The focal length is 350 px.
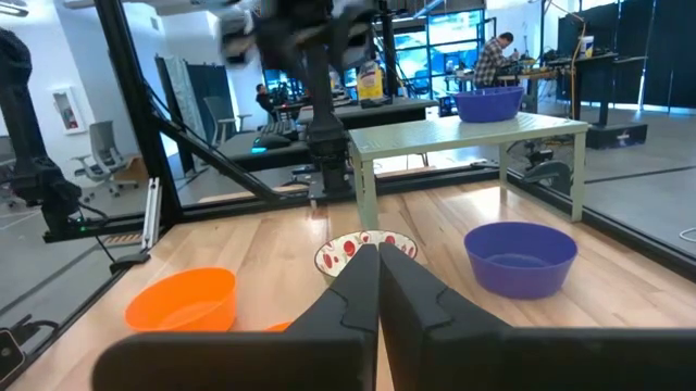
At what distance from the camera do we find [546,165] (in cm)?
68.0

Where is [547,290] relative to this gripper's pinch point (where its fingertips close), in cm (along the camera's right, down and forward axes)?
(20.3, 8.0, 26.3)

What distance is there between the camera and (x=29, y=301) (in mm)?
1931

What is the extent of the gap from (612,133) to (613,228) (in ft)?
13.369

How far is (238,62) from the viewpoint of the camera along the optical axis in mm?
385

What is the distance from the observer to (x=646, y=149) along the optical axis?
361.3 centimetres

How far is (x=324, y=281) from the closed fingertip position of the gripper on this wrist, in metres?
0.373

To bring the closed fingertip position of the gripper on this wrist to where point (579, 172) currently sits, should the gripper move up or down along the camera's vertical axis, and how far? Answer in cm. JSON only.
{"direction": "up", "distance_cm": 5.6}

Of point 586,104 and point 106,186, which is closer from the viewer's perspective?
point 106,186

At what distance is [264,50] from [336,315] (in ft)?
1.209

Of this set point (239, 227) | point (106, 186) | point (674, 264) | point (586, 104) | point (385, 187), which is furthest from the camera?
point (586, 104)

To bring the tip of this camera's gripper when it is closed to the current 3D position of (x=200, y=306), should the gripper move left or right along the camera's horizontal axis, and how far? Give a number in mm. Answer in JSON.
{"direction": "left", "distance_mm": 192}

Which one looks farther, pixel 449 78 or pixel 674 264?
pixel 449 78

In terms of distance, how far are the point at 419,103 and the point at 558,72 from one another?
3424 mm

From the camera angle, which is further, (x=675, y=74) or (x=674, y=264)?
(x=675, y=74)

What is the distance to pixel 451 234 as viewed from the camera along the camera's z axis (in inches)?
21.64

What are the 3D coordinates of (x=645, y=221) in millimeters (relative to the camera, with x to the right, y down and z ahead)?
(2005, 154, 2344)

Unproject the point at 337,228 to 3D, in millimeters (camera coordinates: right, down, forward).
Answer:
(-13, 54, 624)

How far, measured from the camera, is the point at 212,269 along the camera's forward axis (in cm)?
44.8

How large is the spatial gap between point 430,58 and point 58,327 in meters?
4.616

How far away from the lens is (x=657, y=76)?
3911 millimetres

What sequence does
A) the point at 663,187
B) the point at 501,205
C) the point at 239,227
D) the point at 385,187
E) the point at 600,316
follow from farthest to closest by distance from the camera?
the point at 663,187
the point at 385,187
the point at 239,227
the point at 501,205
the point at 600,316

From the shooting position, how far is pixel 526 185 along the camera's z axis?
0.672 metres

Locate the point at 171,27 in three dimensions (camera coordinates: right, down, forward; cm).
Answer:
(-210.0, -205.9, 424.9)

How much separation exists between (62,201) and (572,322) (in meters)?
0.908

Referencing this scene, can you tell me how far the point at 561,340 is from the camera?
36 millimetres

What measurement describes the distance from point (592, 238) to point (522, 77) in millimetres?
3768
